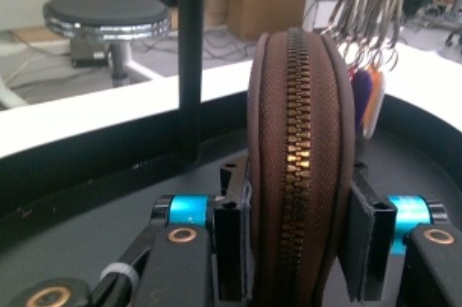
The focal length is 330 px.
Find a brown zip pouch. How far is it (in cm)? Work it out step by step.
Location: (300, 96)
Endpoints: (249, 177), (350, 177)
Size in pixels = 350 − 249 = 101 px
Real size ≈ 2.6 cm
Depth = focal length × real size / size in pixels = 330 × 2.6 / 101 = 8.5 cm
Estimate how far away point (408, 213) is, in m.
0.08
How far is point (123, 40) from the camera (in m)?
0.83
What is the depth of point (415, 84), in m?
0.35
